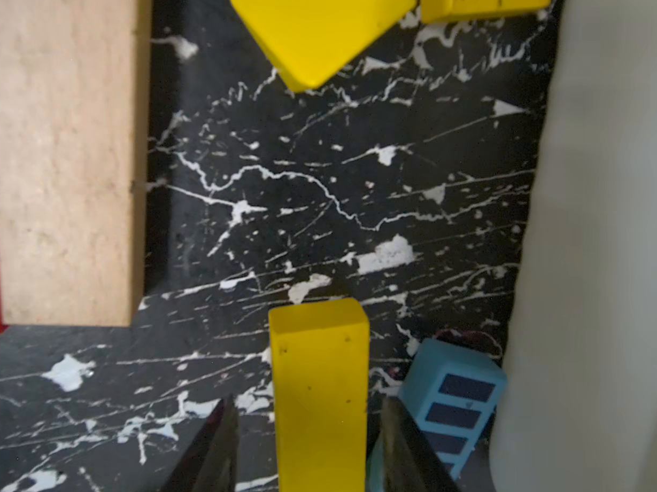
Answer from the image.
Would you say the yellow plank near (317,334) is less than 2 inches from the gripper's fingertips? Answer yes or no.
Yes
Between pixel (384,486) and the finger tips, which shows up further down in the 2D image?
Pixel (384,486)
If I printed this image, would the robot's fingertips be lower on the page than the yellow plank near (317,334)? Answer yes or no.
Yes
